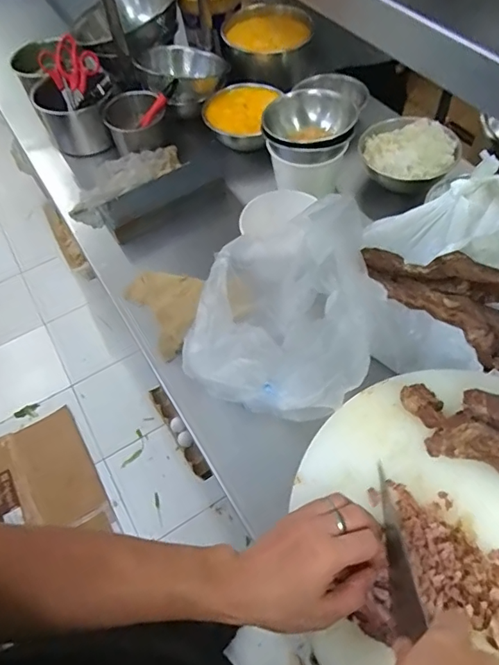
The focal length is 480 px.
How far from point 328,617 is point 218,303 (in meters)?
0.357

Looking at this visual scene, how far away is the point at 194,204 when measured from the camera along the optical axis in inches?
34.31

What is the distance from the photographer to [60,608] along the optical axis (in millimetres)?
362

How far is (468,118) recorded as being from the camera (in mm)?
2490

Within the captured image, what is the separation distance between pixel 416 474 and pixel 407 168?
1.697 feet

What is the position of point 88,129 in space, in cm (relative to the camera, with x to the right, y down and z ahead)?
(-31.6, -40.1, 94.4)

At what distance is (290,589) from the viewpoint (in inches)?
15.45

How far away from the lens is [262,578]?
397 mm

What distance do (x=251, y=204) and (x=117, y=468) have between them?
1075mm

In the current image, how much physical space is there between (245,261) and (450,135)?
17.72 inches

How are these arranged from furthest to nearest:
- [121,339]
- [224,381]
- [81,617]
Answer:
[121,339] → [224,381] → [81,617]

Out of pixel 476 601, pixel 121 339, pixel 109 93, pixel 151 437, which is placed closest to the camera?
pixel 476 601

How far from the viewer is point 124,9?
1142 millimetres

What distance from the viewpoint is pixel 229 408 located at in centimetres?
67.9

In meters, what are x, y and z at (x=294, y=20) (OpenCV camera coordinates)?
(0.100, -0.698, 1.055)

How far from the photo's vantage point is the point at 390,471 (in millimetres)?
501

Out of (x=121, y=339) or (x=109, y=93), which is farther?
(x=121, y=339)

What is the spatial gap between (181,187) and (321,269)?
409 millimetres

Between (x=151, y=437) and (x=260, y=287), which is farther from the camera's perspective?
(x=151, y=437)

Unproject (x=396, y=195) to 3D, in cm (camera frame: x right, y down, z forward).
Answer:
(26.7, -25.1, 86.8)

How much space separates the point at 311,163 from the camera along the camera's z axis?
79.6cm

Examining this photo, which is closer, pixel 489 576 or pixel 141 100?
pixel 489 576

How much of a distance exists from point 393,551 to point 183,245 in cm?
59.7
